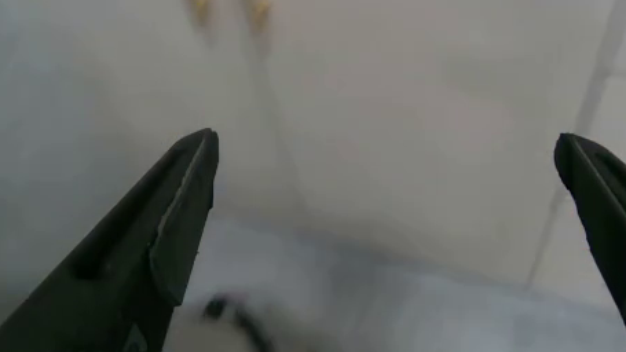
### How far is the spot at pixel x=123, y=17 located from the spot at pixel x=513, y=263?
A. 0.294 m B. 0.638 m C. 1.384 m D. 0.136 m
B.

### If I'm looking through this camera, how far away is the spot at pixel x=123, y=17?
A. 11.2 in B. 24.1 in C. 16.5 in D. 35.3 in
B.

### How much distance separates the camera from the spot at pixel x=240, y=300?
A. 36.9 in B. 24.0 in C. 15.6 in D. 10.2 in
A.

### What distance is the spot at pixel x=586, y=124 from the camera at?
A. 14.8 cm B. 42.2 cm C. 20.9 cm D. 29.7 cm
B.

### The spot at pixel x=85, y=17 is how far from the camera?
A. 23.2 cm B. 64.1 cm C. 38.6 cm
B.

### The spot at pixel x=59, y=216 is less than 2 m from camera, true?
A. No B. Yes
B.

